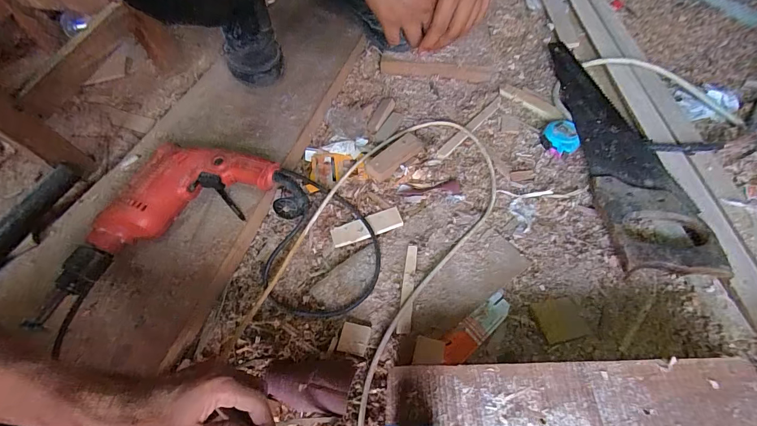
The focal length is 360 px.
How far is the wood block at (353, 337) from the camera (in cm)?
44.0
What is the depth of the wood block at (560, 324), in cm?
44.4
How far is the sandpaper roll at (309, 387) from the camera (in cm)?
40.1
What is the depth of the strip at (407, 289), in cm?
47.3
